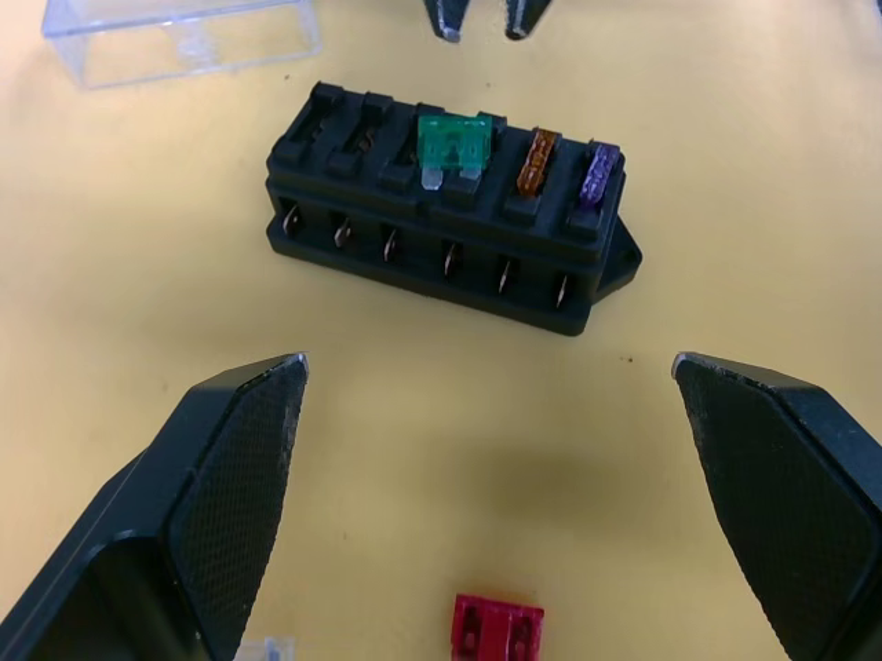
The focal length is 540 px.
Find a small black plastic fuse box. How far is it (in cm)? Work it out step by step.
Pixel: (449, 234)
Endpoints: (267, 159), (639, 252)
Apparent size = sqrt((639 - 267)^2 + (252 - 159)^2) = 383 px
Actual size ≈ 10.2 cm
Distance from the camera = focal length * actual size / apparent size = 540 * 10.2 / 383 = 14.4 cm
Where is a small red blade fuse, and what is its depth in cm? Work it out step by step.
Pixel: (495, 627)
Endpoints: (452, 626), (541, 635)
Apparent size = sqrt((541 - 452)^2 + (635 - 626)^2) = 89 px
Actual size ≈ 1.8 cm
Distance from the camera = focal length * actual size / apparent size = 540 * 1.8 / 89 = 10.9 cm
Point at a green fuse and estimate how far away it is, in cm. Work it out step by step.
Pixel: (452, 148)
Endpoints: (416, 150), (489, 155)
Apparent size = sqrt((489 - 416)^2 + (155 - 150)^2) = 73 px
Actual size ≈ 1.8 cm
Distance from the camera = focal length * actual size / apparent size = 540 * 1.8 / 73 = 13.3 cm
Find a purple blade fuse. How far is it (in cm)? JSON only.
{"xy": [600, 174], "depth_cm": 12.8}
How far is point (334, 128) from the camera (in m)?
0.144
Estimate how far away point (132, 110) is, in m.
0.192
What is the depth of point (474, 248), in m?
0.138
